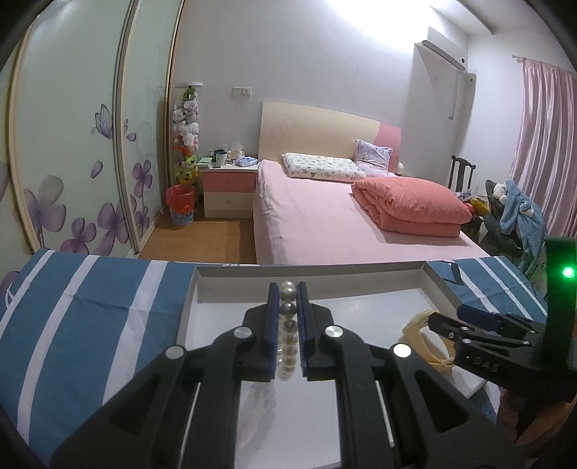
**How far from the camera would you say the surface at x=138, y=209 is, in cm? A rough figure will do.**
134 cm

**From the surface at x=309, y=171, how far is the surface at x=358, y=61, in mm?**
1358 mm

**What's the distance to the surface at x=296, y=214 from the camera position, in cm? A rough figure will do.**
115 cm

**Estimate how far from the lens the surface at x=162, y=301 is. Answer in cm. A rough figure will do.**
22 cm

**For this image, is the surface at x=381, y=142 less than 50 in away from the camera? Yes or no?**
No

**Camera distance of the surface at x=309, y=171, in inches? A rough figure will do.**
65 in

